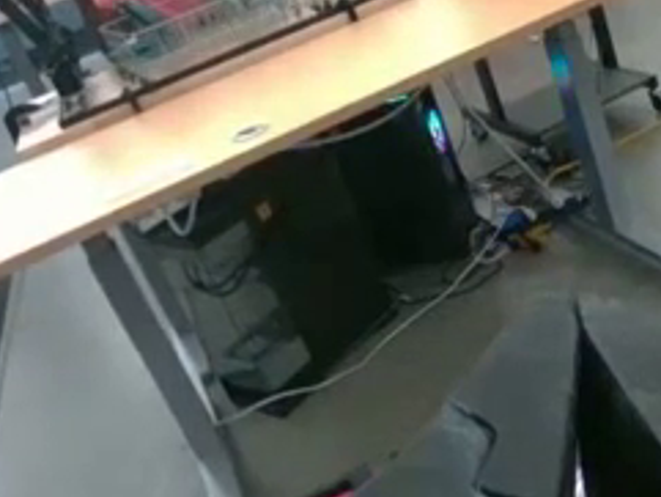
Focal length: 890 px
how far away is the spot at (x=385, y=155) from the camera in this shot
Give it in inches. around 99.9 in
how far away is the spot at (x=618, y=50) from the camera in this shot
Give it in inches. around 143.2 in
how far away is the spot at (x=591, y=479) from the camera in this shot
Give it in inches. around 3.5 in
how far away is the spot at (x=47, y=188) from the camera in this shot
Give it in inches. around 76.4 in
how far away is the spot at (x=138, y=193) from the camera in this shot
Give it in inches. around 65.9 in
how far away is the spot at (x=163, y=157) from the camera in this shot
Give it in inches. around 71.6 in
